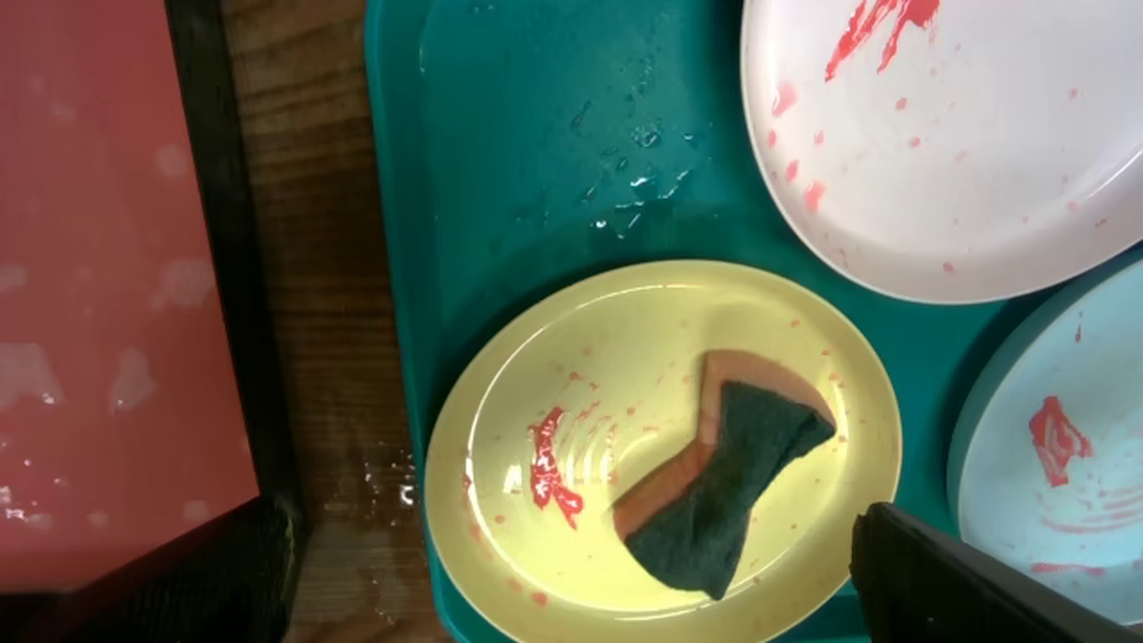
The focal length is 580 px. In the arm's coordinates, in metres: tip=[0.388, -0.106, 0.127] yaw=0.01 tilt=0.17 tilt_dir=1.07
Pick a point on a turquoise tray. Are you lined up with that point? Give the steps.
Turquoise tray: at (565, 159)
Where the gripper would land: (543, 316)
Offset right in the image ≈ 0.009 m
Offset up in the image ≈ 0.054 m
Image right, in the arm's axes = (cos(yaw), sin(yaw)) = (cos(0.01), sin(0.01)) = (1.000, 0.010)
Image up, in the arm's axes = (-sin(yaw), cos(yaw)) = (-0.010, 1.000)
Move = offset right · image right + offset up · image up = 0.009 · (1.000, 0.010) + 0.054 · (-0.010, 1.000) = (0.008, 0.054) m
Goal = tip + move = (0.388, -0.106) + (0.008, 0.054) = (0.396, -0.052) m
Distance to move = √(0.008² + 0.054²) = 0.055 m
Lined up (within 0.02 m)? 0.055 ≥ 0.02, so no
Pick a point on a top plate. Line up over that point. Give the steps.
Top plate: at (947, 113)
Where the gripper would land: (543, 316)
Offset right in the image ≈ 0.141 m
Offset up in the image ≈ 0.072 m
Image right, in the arm's axes = (cos(yaw), sin(yaw)) = (cos(0.01), sin(0.01)) = (1.000, 0.010)
Image up, in the arm's axes = (-sin(yaw), cos(yaw)) = (-0.010, 1.000)
Move = offset right · image right + offset up · image up = 0.141 · (1.000, 0.010) + 0.072 · (-0.010, 1.000) = (0.140, 0.073) m
Goal = tip + move = (0.388, -0.106) + (0.140, 0.073) = (0.528, -0.033) m
Distance to move = √(0.140² + 0.073²) = 0.158 m
Lined up to begin with (within 0.02 m)? 0.158 ≥ 0.02, so no
